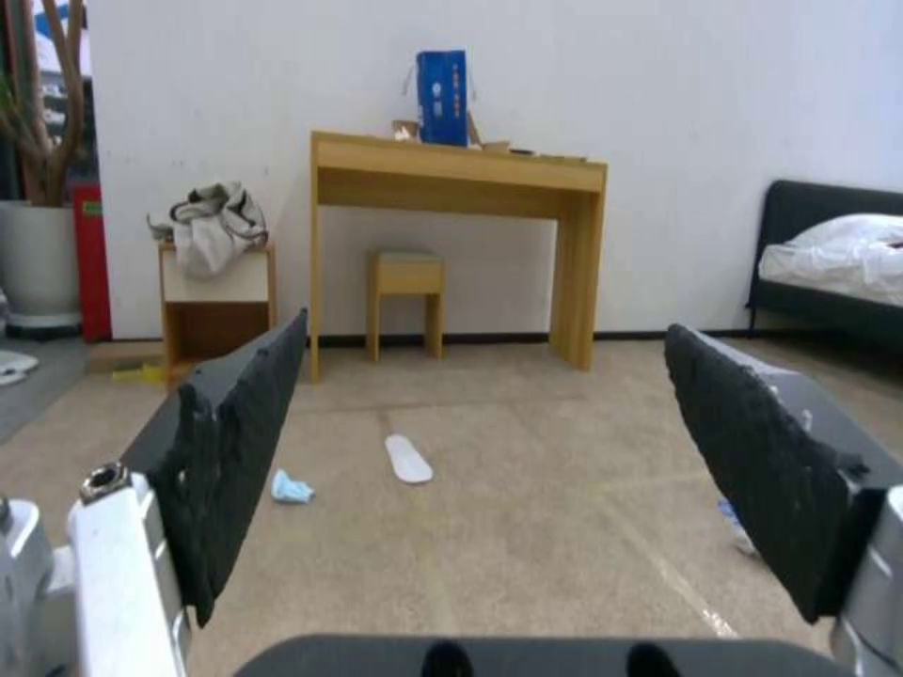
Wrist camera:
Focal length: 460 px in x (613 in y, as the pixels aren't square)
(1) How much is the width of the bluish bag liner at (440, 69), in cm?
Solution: around 21.3 centimeters
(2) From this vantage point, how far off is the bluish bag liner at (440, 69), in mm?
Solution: around 1964 millimeters
